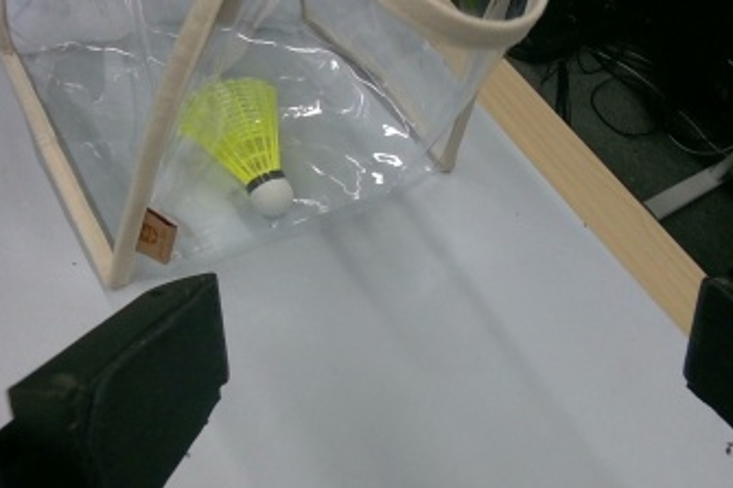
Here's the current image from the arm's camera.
1. In this photo, which way must the yellow shuttlecock travel vertically to reach the small tag: up or down?
down
2. Which horizontal direction should the small tag be moved so that it is in the centre of the image, not off to one side?
right
3. Is the width of the small tag smaller than 4 centimeters? Answer yes or no.
yes
